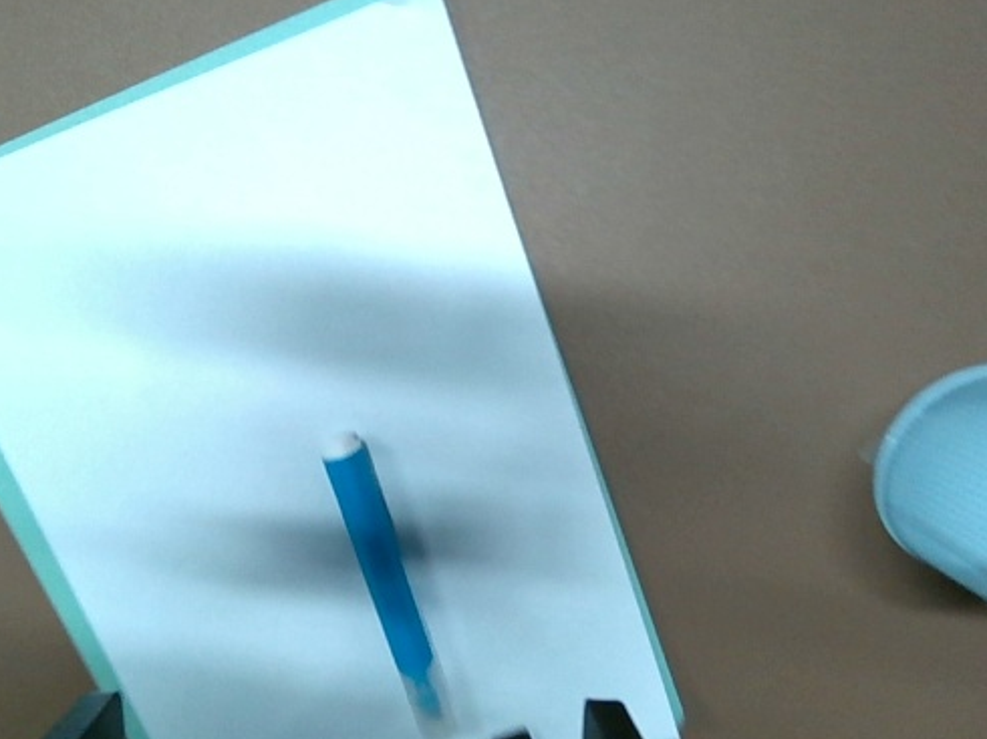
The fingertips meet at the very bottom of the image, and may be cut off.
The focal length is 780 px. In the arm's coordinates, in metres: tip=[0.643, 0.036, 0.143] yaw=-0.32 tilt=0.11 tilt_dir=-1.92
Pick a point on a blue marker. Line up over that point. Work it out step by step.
Blue marker: at (351, 470)
Spot straight below the gripper: (380, 517)
Offset right in the picture ≈ -0.010 m
Offset up in the picture ≈ 0.018 m
Picture right, in the arm's axes = (cos(yaw), sin(yaw)) = (cos(-0.32), sin(-0.32)) = (0.949, -0.315)
Picture up, in the arm's axes = (-sin(yaw), cos(yaw)) = (0.315, 0.949)
Move = offset right × picture right + offset up × picture up = -0.010 × (0.949, -0.315) + 0.018 × (0.315, 0.949) = (-0.004, 0.020) m
Target = tip + move = (0.643, 0.036) + (-0.004, 0.020) = (0.639, 0.056) m
Length of the move = √((-0.004)² + 0.020²) = 0.02040 m
Lined up before moving (within 0.02 m)? 0.02040 ≥ 0.02, so no
